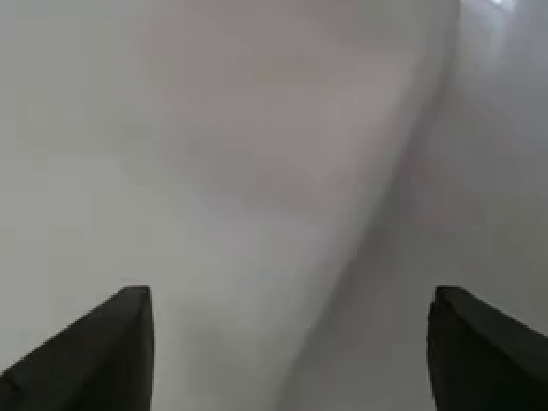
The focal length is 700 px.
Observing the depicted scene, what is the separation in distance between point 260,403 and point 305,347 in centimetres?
1.6

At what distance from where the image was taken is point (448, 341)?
0.10 m

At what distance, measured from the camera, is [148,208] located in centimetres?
15.2

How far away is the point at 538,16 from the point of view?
0.425 ft

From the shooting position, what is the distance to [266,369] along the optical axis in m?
0.15

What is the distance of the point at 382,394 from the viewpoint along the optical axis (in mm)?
143

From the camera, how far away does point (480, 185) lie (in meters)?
0.14

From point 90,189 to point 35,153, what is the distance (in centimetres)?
1.6

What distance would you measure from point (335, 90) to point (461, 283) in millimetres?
45

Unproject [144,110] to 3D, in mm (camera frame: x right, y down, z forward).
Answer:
(-28, -21, 150)

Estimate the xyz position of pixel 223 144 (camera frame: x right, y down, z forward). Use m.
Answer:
(-0.011, -0.013, 0.146)

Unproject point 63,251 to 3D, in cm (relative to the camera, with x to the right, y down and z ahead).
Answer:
(-4.9, 1.1, 15.8)

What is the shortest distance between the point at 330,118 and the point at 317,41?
16 millimetres

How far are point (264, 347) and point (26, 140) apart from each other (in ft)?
0.24

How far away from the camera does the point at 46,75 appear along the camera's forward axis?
155mm

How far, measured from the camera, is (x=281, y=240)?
0.474ft

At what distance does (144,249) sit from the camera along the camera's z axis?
0.15 metres
